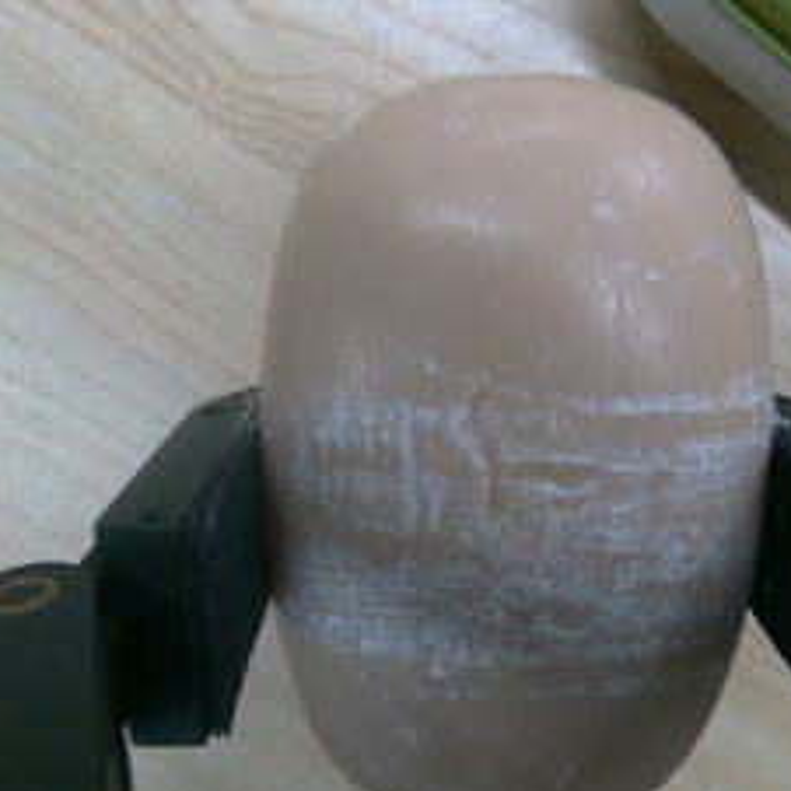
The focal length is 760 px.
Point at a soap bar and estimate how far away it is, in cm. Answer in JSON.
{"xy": [516, 411], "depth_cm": 7.1}
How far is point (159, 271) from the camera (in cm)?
13.1
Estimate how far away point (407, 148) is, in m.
0.070
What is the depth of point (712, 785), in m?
0.161
